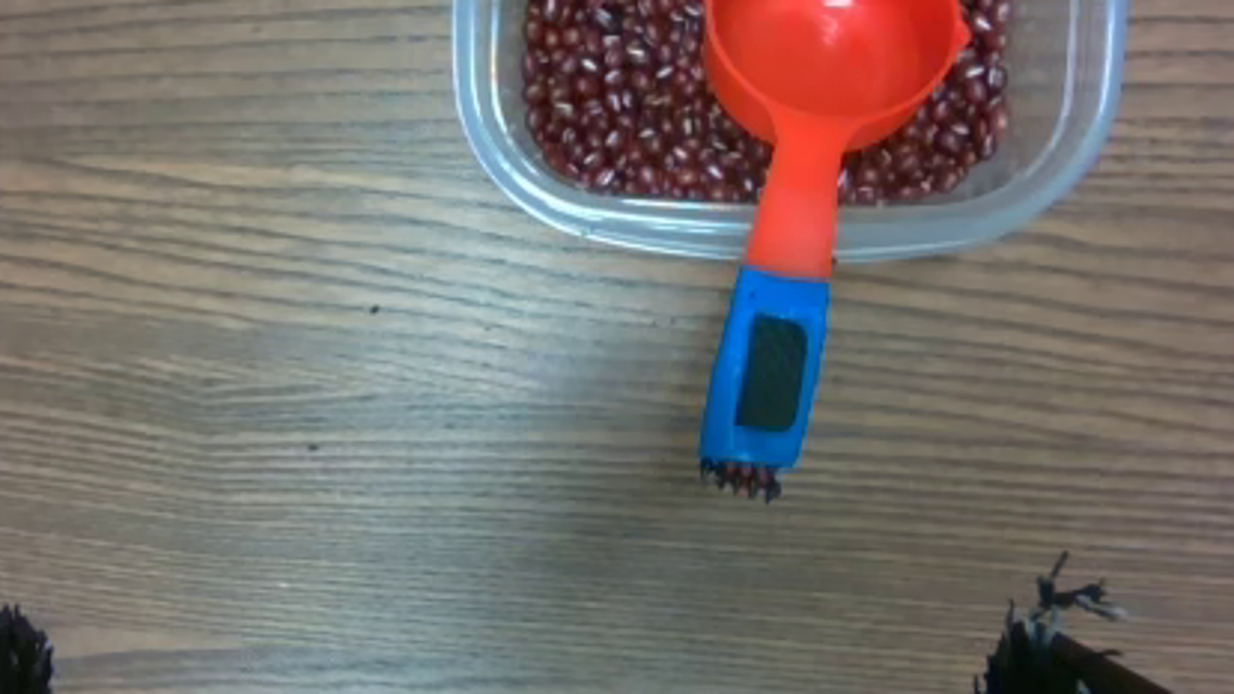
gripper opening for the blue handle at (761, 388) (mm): 23
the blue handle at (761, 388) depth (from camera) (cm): 22.0
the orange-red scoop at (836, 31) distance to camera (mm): 270
